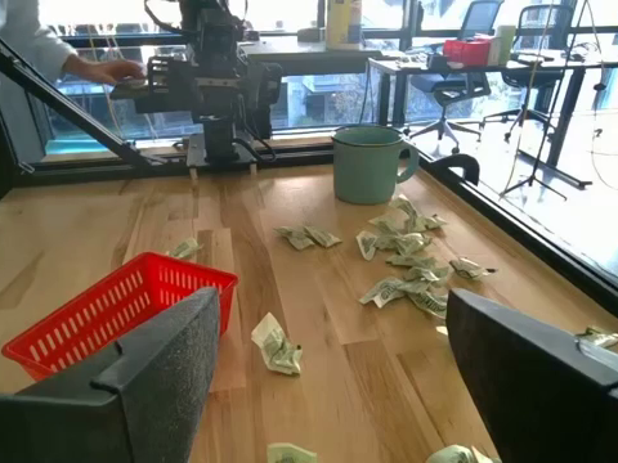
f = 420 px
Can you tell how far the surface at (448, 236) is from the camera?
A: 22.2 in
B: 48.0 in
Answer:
A
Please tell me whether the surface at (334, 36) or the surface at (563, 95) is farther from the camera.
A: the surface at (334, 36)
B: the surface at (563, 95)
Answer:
B
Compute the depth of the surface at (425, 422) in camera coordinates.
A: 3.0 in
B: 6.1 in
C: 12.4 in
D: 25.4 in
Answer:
C
